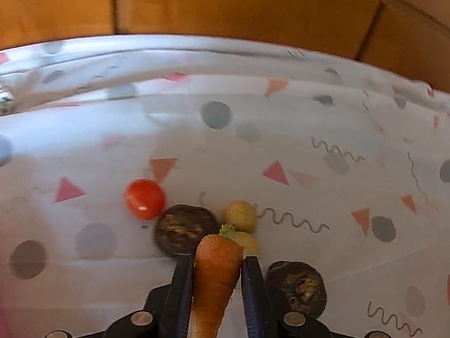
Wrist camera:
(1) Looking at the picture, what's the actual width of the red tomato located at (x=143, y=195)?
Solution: 3 cm
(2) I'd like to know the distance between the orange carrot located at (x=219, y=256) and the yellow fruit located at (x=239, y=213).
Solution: 9 cm
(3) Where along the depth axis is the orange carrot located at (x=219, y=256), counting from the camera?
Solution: 11 cm
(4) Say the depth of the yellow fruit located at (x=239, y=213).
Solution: 20 cm
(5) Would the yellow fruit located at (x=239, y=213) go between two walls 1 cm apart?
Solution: No
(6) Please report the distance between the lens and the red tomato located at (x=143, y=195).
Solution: 20 cm
